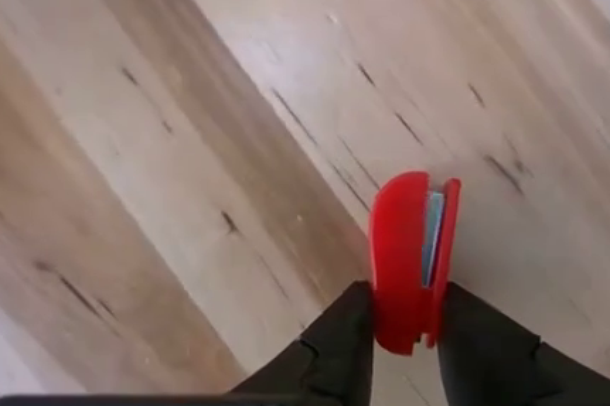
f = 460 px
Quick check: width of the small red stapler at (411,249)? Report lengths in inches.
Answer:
0.7 inches
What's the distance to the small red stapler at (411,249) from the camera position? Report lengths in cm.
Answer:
10.0 centimetres
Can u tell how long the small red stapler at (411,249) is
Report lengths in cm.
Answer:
4.1 centimetres
